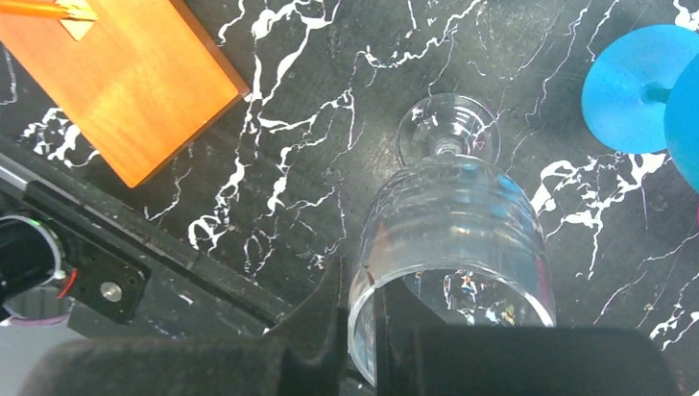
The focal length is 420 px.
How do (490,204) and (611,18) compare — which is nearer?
(490,204)

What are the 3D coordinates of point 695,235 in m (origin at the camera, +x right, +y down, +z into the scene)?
(0.230, 0.025, 0.262)

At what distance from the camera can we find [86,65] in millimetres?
293

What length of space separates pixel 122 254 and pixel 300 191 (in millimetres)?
178

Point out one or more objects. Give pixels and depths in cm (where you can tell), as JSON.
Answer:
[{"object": "wine glass", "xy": [451, 226]}, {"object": "orange block", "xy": [106, 62], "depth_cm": 28.9}]

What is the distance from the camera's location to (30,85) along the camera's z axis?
13.07 inches

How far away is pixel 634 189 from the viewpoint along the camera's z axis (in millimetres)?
261

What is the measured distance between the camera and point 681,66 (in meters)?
0.230

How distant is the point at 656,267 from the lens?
10.79 inches

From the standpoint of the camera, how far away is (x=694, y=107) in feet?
0.440

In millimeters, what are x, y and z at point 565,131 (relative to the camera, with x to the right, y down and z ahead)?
(138, -43, 259)

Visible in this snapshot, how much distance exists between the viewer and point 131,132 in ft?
0.992

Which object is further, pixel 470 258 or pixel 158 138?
pixel 158 138

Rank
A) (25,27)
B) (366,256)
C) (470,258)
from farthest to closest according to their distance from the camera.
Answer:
(25,27) > (366,256) > (470,258)

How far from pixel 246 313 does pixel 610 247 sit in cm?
29.4

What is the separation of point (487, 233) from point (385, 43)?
190 mm

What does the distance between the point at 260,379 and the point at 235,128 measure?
0.292 meters

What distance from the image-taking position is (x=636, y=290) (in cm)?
28.2
